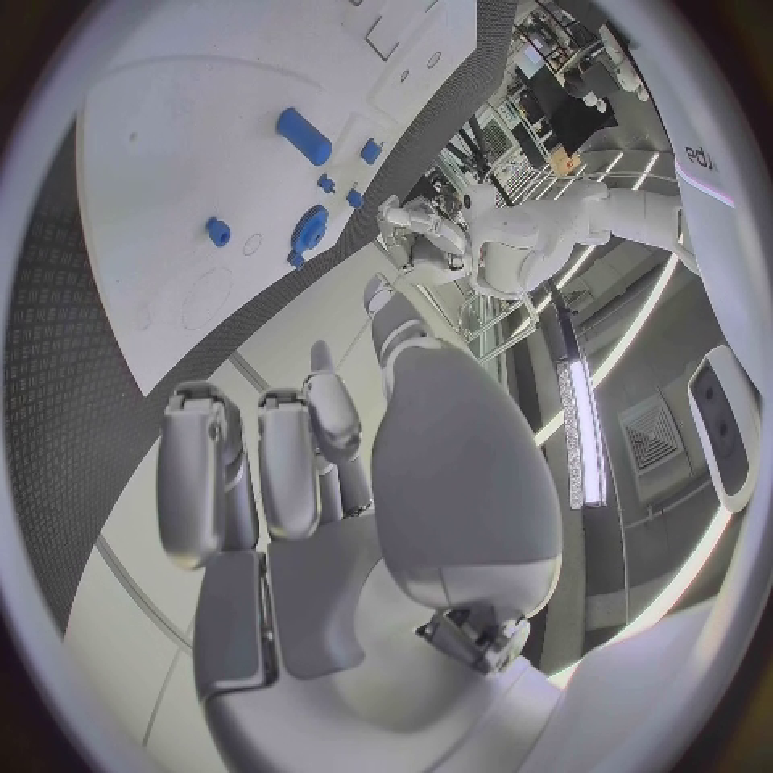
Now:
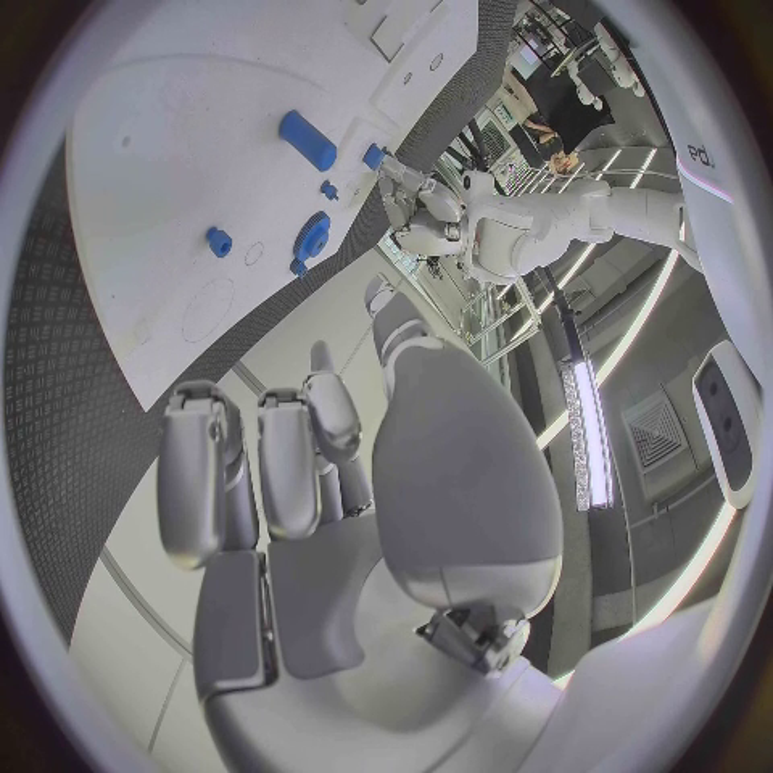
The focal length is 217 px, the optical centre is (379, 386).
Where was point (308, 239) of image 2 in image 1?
[305, 231]
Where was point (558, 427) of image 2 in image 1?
[553, 426]
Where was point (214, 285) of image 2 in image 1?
[214, 274]
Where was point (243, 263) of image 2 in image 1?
[242, 253]
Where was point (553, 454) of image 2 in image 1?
[549, 454]
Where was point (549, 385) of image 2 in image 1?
[546, 384]
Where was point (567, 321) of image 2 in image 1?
[564, 320]
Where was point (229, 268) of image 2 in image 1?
[228, 257]
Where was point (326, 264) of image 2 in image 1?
[323, 257]
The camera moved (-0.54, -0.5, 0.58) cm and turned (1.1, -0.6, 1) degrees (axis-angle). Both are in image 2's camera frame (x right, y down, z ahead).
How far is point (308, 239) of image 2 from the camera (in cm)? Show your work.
In image 1: (305, 231)
Lens distortion: too large to triangulate
Estimated depth ~ 24.2 cm
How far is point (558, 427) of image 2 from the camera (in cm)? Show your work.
In image 1: (553, 426)
Lens distortion: too large to triangulate
Estimated depth ~ 125.2 cm
